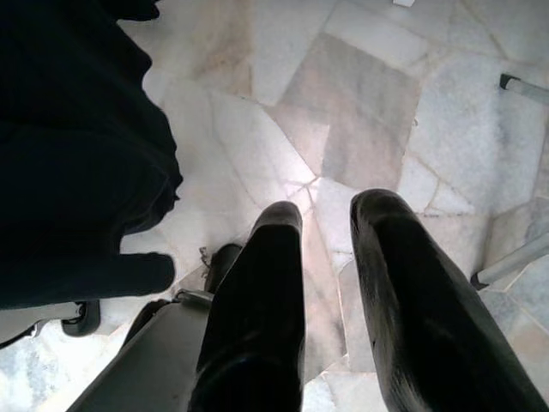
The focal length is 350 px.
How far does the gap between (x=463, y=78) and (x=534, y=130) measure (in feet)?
0.572

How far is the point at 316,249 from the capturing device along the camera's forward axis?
0.653 metres

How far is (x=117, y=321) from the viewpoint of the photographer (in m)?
0.640

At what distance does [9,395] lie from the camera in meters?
0.640

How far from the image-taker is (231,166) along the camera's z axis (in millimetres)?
652

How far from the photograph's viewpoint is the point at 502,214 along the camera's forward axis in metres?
0.669

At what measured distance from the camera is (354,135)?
0.661m

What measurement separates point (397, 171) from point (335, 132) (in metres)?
0.140

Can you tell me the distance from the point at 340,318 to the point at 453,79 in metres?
0.508

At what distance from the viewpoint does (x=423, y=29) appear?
669 mm

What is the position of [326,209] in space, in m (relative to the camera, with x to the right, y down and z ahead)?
(0.098, 0.017, 0.656)

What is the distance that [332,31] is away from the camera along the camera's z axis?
665 mm

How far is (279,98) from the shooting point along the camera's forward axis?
25.98 inches

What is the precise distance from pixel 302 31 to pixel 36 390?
84.2cm

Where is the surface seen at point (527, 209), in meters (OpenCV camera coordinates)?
(0.494, 0.017, 0.673)

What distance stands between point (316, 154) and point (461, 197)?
294mm

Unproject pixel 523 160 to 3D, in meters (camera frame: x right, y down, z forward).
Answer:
(0.488, -0.078, 0.674)

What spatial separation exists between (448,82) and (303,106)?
28.8 centimetres
